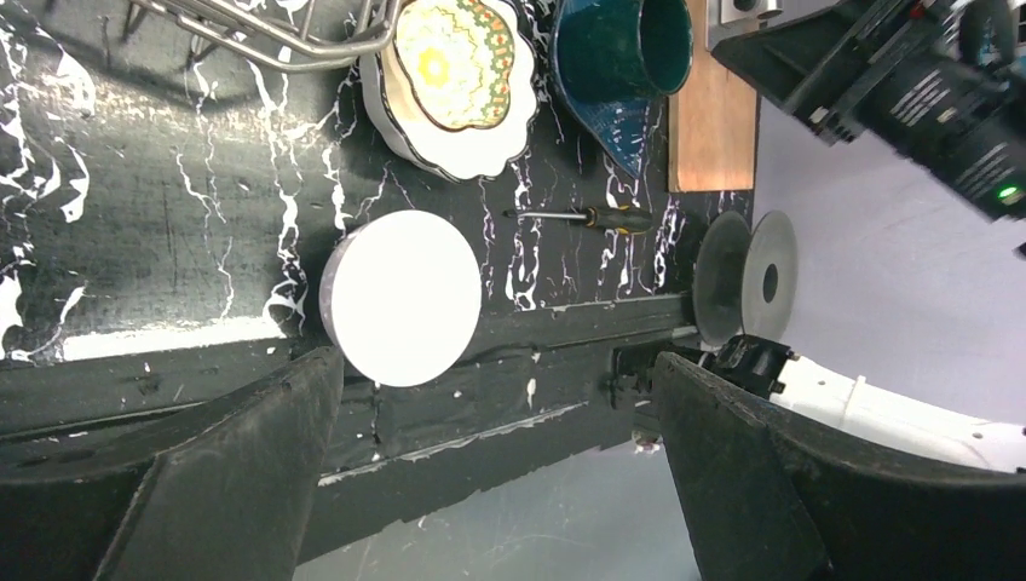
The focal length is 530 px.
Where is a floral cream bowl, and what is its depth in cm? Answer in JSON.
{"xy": [450, 99], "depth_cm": 37.1}
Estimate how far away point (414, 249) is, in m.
0.328
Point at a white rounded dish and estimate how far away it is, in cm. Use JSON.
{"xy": [401, 283], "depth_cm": 32.4}
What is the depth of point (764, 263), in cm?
69.5
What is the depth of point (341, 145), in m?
0.342
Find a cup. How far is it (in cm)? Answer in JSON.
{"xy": [624, 36], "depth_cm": 40.1}
